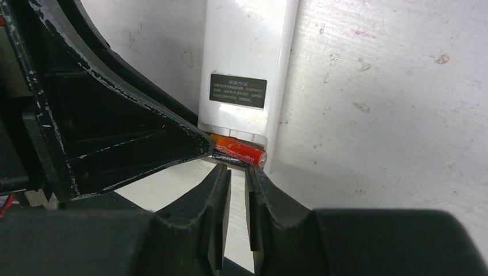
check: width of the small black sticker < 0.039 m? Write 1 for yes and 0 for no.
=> 1
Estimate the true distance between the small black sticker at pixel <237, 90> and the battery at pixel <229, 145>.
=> 0.035 m
